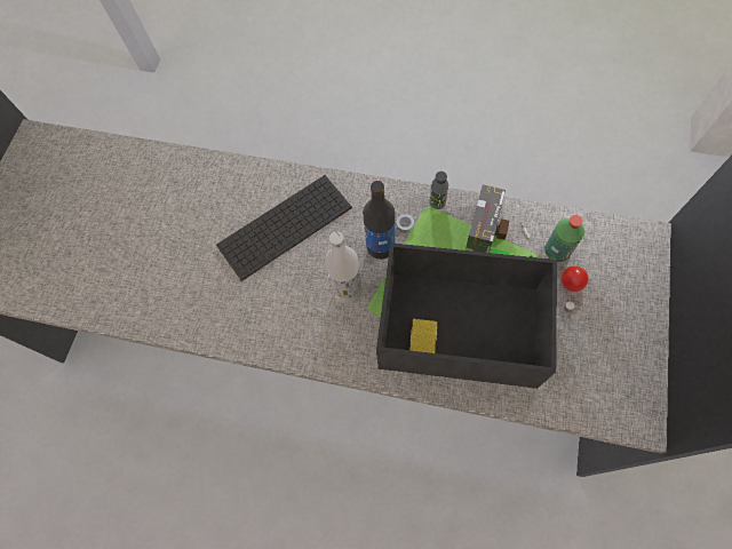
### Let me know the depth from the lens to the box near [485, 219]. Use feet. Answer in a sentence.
It's roughly 4.6 ft from the lens.

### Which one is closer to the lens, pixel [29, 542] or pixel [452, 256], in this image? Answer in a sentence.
Pixel [452, 256] is closest.

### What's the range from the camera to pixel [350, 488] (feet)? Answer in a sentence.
The depth is 6.3 ft.

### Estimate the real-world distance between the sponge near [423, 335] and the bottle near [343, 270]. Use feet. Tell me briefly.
About 0.9 ft, straight-line.

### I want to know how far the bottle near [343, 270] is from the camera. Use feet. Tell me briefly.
4.2 ft or so.

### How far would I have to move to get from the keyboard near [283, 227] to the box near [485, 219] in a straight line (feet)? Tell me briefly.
1.7 ft or so.

